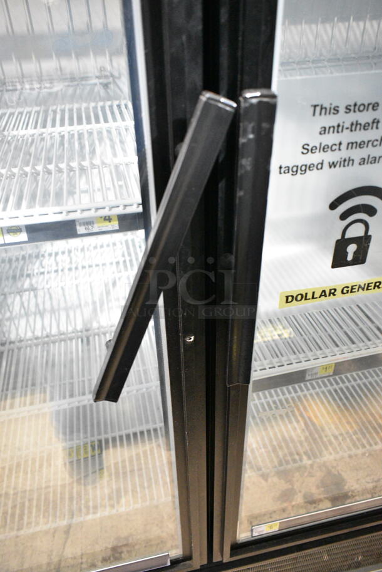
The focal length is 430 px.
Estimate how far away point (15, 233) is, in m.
0.549
